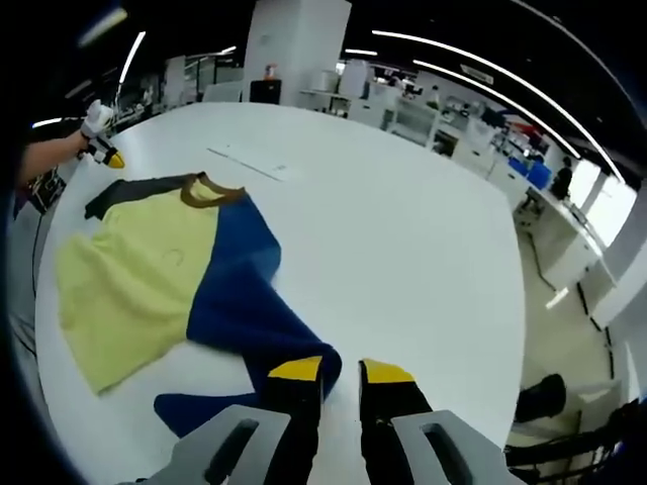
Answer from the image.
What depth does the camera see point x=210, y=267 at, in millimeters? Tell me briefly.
The z-distance from the camera to point x=210, y=267 is 195 mm.
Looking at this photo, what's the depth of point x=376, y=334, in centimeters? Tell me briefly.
From the lens, point x=376, y=334 is about 17.2 cm away.
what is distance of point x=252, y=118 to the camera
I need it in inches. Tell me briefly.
From where the picture was taken, point x=252, y=118 is about 24.6 in away.
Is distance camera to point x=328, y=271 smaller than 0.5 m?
yes
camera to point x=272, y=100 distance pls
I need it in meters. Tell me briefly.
The distance from the camera to point x=272, y=100 is 2.084 m.
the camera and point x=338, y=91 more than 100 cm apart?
yes
